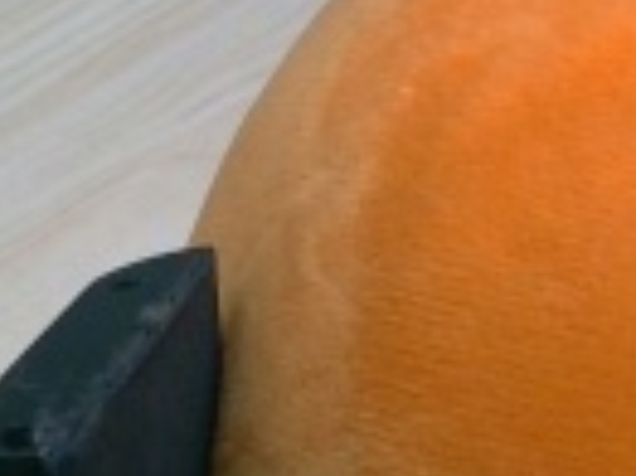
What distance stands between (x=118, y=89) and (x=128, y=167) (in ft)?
0.09

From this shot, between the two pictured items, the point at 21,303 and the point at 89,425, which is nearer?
the point at 89,425

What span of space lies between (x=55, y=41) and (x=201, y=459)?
0.600 feet

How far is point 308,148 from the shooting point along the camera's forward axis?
0.300 feet

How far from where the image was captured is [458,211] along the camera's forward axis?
0.261 feet

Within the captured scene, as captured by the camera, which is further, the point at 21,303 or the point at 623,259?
the point at 21,303

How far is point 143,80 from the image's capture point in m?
0.24

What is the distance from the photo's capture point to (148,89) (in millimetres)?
242

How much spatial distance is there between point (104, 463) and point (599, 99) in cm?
4.4

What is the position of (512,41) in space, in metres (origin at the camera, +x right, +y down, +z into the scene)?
(0.016, -0.016, 0.084)

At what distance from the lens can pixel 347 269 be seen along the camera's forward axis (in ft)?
0.27

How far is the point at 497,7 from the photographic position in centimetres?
8.6

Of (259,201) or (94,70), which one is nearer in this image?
(259,201)

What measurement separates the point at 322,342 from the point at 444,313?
0.035 ft

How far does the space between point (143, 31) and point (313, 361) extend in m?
0.19

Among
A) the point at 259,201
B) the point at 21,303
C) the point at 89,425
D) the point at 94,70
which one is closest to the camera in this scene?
the point at 89,425

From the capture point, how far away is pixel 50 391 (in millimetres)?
72

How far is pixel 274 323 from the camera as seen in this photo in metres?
0.09

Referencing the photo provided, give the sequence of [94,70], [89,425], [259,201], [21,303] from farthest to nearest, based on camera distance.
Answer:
[94,70], [21,303], [259,201], [89,425]

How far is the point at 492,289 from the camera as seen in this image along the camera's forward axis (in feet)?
0.25

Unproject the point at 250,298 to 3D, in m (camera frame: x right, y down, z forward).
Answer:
(-0.005, 0.005, 0.092)

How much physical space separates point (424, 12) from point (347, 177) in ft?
0.05

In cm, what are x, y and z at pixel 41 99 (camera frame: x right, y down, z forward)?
(-5.8, -3.0, 23.8)
